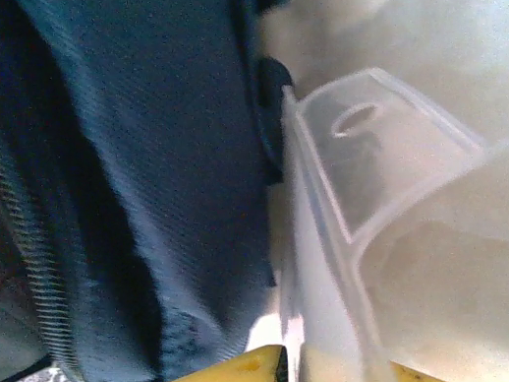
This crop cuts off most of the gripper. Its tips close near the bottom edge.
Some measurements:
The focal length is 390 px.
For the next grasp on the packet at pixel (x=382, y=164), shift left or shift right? Right
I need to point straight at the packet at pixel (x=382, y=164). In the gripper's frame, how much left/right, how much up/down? Right by 0.022 meters; up by 0.039 meters
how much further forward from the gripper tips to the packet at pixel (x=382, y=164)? Roughly 0.035 meters
